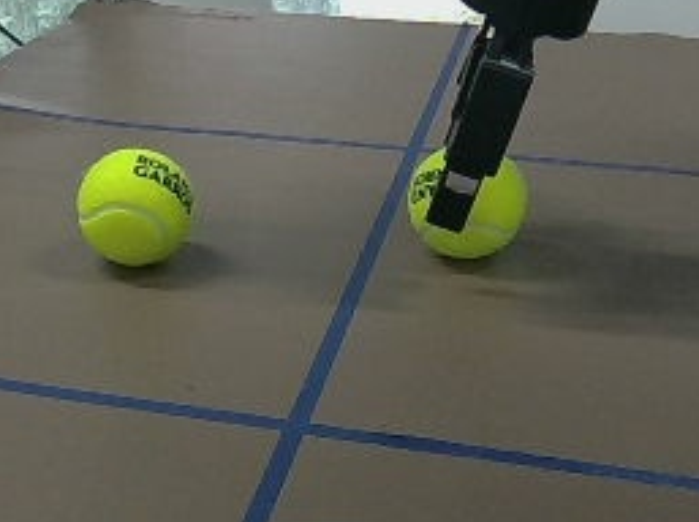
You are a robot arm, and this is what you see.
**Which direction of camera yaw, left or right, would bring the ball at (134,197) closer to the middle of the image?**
Left.

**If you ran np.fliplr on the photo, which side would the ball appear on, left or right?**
Right.

